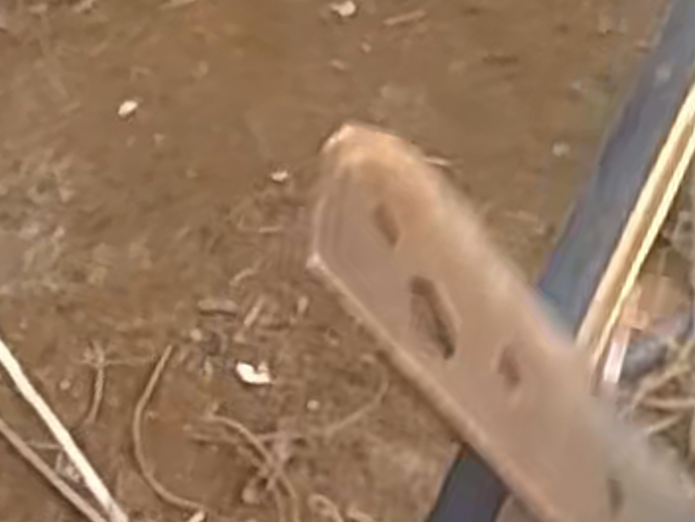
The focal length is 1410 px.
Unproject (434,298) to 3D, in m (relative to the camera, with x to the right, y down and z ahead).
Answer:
(0.019, 0.008, 0.308)

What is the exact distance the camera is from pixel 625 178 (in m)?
0.412

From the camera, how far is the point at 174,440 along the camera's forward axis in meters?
1.140

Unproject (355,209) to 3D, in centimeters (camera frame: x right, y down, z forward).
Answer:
(0.2, -1.1, 28.9)

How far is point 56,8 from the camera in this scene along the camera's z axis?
153.5 cm

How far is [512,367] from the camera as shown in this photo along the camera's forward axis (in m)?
0.331

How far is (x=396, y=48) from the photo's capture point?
1.509m

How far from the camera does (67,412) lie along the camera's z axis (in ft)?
3.813

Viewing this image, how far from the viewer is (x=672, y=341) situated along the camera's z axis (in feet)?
3.938

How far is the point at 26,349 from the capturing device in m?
1.207

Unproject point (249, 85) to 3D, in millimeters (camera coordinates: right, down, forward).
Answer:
(-104, -184, 1476)

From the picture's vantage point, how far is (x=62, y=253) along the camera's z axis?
1.280 meters
